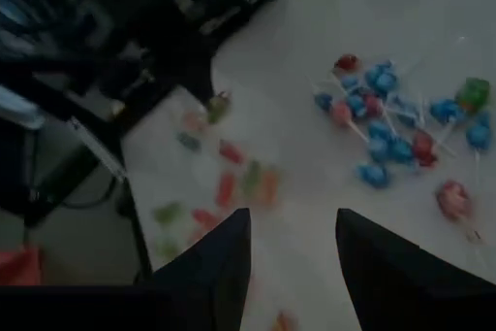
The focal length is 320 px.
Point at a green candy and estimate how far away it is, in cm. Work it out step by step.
Position in the image: (474, 92)
Endpoints: (465, 108), (483, 79)
Span in the image = sqrt((483 - 465)**2 + (108 - 79)**2) = 34 px
Actual span ~ 3.4 cm
Depth = focal length * actual span / span in the image = 320 * 3.4 / 34 = 32.0 cm
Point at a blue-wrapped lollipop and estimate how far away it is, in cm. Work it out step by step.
Position in the image: (373, 174)
Endpoints: (359, 176), (388, 176)
Span in the image = 388 - 359 = 29 px
Actual span ~ 2.9 cm
Depth = focal length * actual span / span in the image = 320 * 2.9 / 29 = 32.0 cm
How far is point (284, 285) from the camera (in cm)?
33.6
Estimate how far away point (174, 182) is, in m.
0.51
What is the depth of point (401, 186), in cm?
32.2
